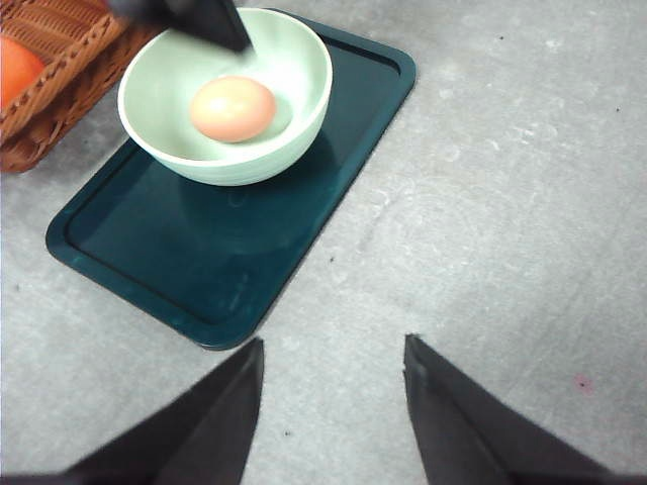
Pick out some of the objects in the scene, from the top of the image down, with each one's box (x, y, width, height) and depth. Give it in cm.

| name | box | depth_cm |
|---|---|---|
| brown wicker basket | [0, 0, 157, 172] | 31.3 |
| light green bowl | [118, 8, 215, 178] | 30.7 |
| dark green tray | [47, 19, 368, 331] | 29.6 |
| orange fruit | [0, 35, 44, 74] | 31.5 |
| brown egg | [190, 76, 86, 66] | 30.1 |

